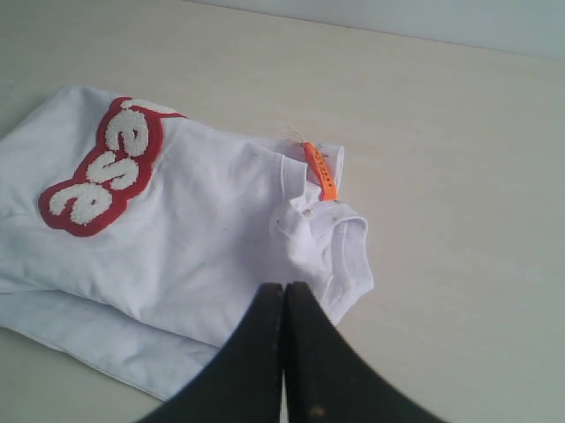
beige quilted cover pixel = no beige quilted cover in this image
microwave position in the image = no microwave in this image
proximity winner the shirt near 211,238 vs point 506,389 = point 506,389
